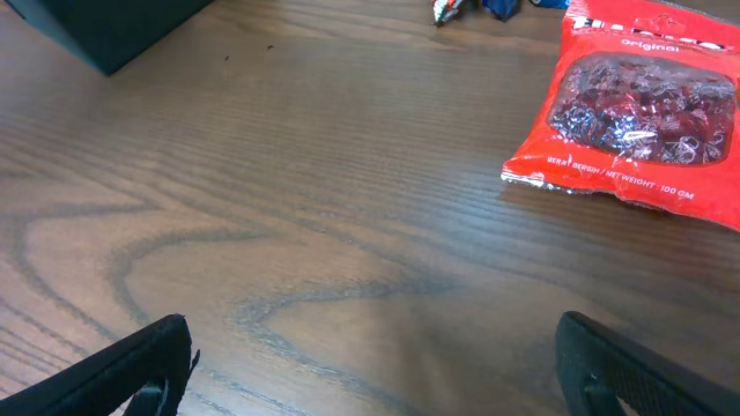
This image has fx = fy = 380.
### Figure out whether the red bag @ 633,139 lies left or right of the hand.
right

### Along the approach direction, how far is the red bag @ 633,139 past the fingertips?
10.7 centimeters

